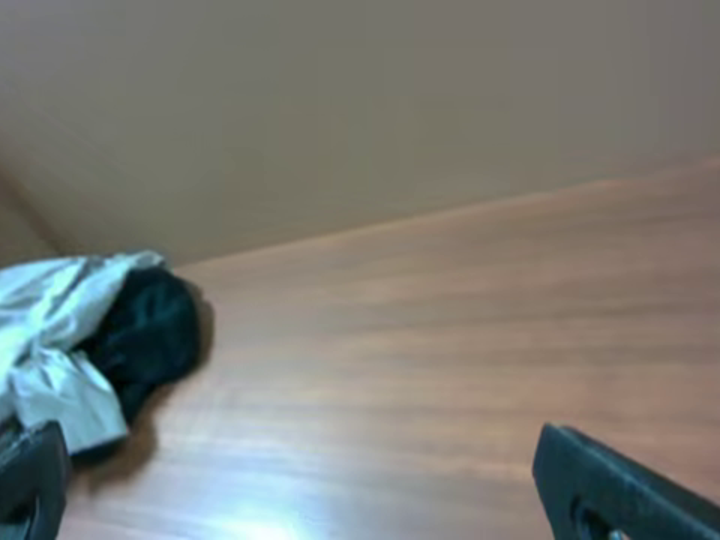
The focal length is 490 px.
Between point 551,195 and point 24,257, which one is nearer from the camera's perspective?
point 551,195

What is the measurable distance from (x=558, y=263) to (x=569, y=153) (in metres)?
0.16

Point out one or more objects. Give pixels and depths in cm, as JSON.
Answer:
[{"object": "black cloth", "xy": [146, 345], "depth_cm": 55.0}]

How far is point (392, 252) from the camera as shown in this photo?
61.4 centimetres

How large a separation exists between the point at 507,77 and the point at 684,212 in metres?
0.21

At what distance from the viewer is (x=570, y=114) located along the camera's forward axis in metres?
0.54

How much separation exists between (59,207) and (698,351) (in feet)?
3.25

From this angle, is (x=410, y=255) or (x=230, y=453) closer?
(x=230, y=453)

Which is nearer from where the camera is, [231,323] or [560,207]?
[560,207]

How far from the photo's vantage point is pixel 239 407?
1.570 feet

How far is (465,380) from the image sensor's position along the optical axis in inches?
15.72

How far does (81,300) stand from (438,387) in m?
0.42

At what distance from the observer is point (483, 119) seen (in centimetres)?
56.5

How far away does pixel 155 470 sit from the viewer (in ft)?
1.47

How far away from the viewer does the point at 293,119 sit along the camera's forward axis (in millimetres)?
630

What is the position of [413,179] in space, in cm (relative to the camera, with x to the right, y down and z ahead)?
(6.7, -11.7, 63.7)

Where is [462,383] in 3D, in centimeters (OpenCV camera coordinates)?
(8.1, 9.0, 39.8)

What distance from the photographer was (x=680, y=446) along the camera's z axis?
298 mm
